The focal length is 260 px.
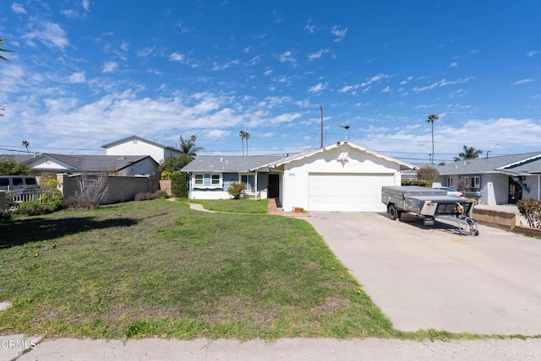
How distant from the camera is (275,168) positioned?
16344mm

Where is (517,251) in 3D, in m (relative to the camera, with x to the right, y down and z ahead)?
(6.48, 1.87, 6.94)

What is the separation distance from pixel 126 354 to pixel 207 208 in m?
13.6

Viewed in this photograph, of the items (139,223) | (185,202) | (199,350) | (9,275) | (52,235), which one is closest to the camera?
(199,350)

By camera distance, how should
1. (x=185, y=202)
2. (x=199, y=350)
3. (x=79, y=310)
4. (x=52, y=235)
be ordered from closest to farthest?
(x=199, y=350) < (x=79, y=310) < (x=52, y=235) < (x=185, y=202)

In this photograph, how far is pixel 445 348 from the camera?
287 centimetres

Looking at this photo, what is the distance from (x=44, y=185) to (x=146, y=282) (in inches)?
577

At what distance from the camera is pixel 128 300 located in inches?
148

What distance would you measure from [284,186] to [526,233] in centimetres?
1039

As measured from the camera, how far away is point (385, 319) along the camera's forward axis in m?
3.43

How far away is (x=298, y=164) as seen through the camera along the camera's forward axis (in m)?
15.3

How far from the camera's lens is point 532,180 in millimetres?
20578

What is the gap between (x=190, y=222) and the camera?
416 inches

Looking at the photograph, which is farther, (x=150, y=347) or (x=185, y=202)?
(x=185, y=202)

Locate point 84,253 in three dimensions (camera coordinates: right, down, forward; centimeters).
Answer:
(-424, 166, 602)

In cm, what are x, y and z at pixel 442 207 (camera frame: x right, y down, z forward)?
(628, 100, 966)

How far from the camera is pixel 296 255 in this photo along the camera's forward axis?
241 inches

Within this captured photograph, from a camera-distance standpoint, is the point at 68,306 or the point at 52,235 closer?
the point at 68,306

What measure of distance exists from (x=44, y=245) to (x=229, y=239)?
4620 millimetres

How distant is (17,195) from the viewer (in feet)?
41.9

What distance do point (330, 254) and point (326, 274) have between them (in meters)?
1.50

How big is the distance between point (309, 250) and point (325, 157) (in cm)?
957

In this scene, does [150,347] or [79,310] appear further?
[79,310]
